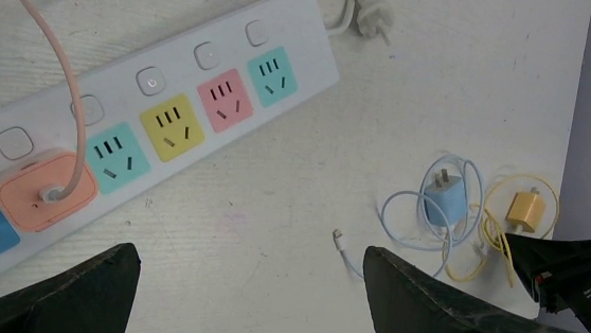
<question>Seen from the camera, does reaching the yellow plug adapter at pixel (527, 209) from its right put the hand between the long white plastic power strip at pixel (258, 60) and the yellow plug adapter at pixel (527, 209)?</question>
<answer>No.</answer>
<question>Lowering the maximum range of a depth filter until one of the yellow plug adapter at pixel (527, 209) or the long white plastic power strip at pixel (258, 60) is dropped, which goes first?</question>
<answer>The yellow plug adapter.</answer>
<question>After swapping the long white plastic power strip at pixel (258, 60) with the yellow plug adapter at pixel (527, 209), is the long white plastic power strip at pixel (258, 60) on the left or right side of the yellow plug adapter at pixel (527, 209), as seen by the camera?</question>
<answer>Right.</answer>
